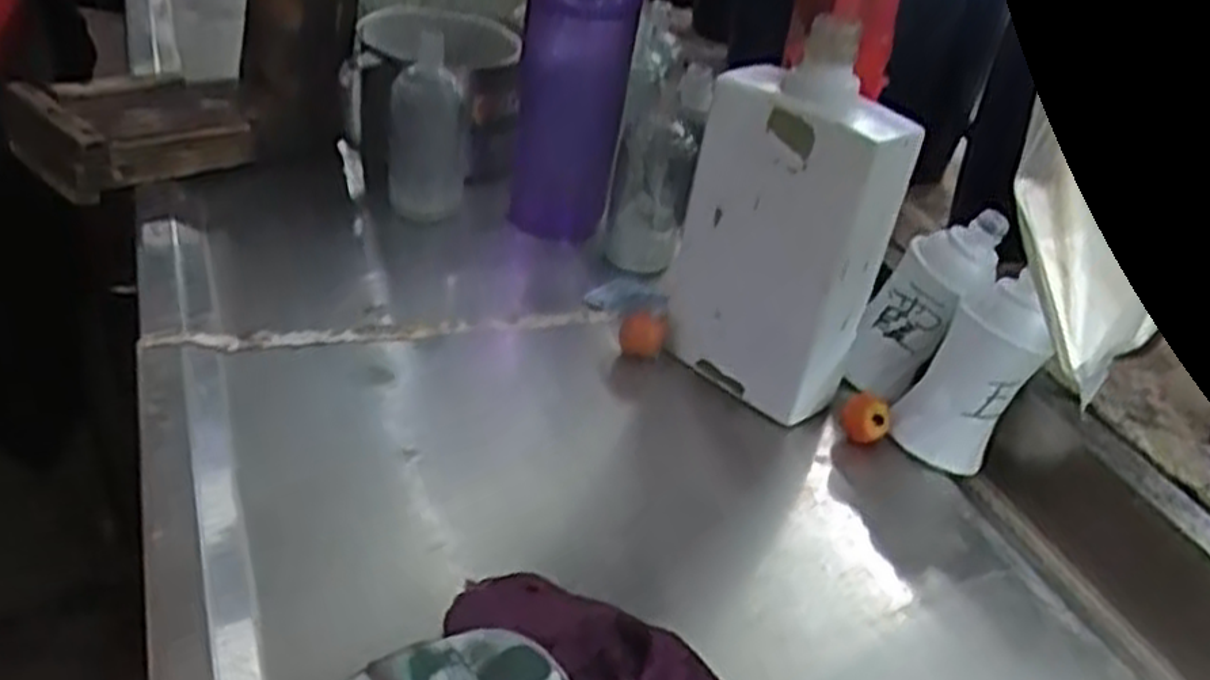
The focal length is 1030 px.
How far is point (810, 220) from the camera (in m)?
0.551
